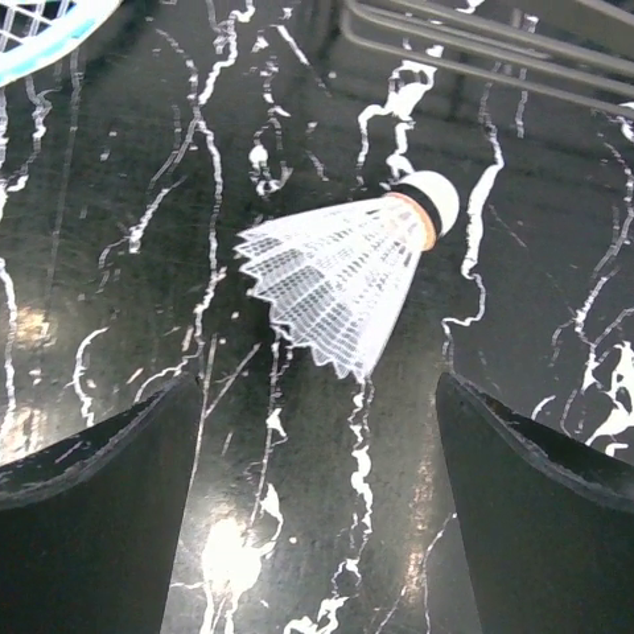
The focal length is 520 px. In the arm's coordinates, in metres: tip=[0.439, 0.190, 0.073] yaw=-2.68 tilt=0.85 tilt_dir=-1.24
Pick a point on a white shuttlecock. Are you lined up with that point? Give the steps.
White shuttlecock: at (334, 267)
Where the gripper would land if lowered straight down: (301, 366)
Error right in the image ≈ 0.013 m
Error up in the image ≈ 0.040 m
Image right, in the arm's axes = (cos(yaw), sin(yaw)) = (cos(-2.68), sin(-2.68)) = (-0.895, -0.445)
Image up, in the arm's axes = (-sin(yaw), cos(yaw)) = (0.445, -0.895)
Move = error right × image right + error up × image up = 0.013 × (-0.895, -0.445) + 0.040 × (0.445, -0.895) = (0.006, -0.042) m
Goal = tip + move = (0.439, 0.190) + (0.006, -0.042) = (0.445, 0.148) m
Distance to move = √(0.006² + (-0.042)²) = 0.042 m
Lined up (within 0.02 m)? 0.042 ≥ 0.02, so no
